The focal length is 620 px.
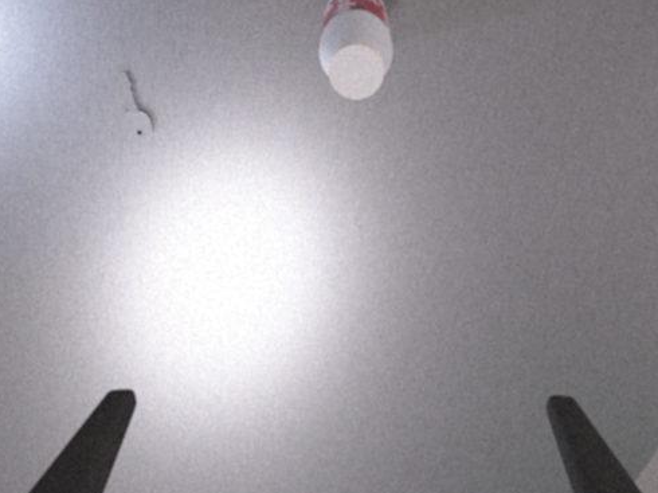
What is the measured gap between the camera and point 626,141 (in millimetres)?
477

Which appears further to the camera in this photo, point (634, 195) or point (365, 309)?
point (365, 309)

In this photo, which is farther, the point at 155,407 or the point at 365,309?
the point at 155,407

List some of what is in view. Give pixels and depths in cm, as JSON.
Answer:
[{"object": "bottle", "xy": [355, 42], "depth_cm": 32.7}, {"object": "key", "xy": [134, 113], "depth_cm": 47.6}]

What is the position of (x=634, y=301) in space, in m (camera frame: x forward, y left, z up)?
(0.565, -0.285, -0.052)

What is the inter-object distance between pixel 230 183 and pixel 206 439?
322mm

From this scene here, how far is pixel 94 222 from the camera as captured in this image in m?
0.54

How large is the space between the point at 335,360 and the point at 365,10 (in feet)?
1.18

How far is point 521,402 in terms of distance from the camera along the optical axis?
64.3cm

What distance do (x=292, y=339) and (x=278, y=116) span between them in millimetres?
228

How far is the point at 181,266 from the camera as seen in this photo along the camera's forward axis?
22.00 inches

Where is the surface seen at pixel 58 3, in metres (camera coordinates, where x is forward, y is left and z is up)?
(0.436, 0.188, 0.169)

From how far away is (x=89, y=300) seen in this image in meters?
0.58

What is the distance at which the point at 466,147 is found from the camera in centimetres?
48.5

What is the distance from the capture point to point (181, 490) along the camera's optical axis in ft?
2.43

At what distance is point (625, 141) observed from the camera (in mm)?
477

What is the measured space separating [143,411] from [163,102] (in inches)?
13.74
